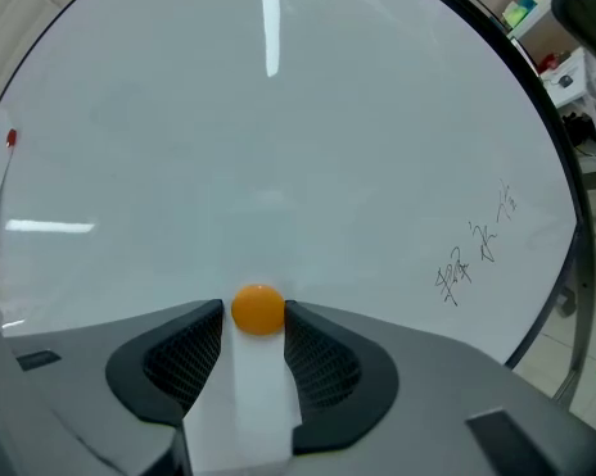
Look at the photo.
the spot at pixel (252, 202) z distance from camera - 11 cm
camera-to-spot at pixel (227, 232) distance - 11 cm
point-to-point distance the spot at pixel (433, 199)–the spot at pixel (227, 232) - 13 cm
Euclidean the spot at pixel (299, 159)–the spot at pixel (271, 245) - 5 cm
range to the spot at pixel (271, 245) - 11 cm
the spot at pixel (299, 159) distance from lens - 11 cm
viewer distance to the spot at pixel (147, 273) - 11 cm
